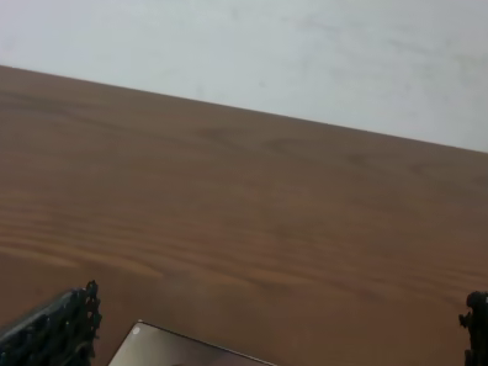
Question: In its own camera frame, must the tool tip rise or drop to point straight at the phone at pixel (163, 362)? Format: JSON
Answer: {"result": "down"}

Question: In the direction the gripper is pointing, how far off is the phone at pixel (163, 362), in cm? Format: JSON
Answer: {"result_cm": 9.4}

Question: Does the phone at pixel (163, 362) lie on the left-hand or right-hand side of the gripper? Format: JSON
Answer: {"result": "left"}

